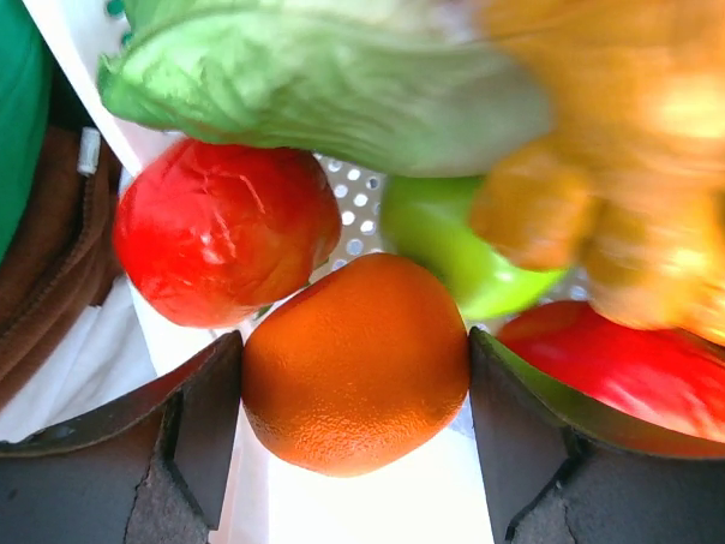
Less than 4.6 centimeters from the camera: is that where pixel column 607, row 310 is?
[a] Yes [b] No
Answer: [b] No
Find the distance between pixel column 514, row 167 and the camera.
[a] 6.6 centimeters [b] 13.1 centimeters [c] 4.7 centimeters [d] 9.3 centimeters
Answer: [d] 9.3 centimeters
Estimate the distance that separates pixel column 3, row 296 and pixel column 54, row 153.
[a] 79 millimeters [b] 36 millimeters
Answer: [a] 79 millimeters
